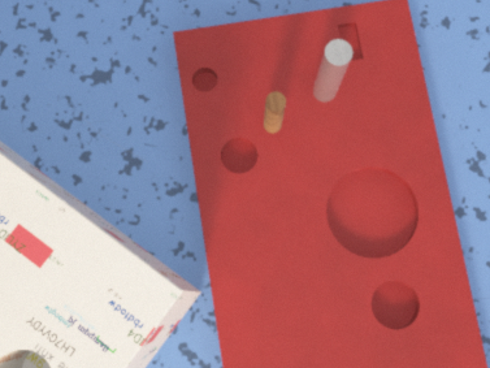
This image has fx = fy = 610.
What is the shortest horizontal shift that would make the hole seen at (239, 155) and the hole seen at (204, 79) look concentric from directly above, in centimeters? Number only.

3.9

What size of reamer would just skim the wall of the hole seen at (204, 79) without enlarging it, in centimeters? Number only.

1.2

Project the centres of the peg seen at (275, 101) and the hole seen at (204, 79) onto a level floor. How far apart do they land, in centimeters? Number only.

3.7

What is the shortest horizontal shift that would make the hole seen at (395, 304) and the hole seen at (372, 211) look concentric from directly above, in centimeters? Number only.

4.1

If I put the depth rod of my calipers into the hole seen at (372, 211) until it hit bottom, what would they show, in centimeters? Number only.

0.5

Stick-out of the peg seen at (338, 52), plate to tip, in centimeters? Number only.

4.4

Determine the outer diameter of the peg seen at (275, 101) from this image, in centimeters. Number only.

0.8

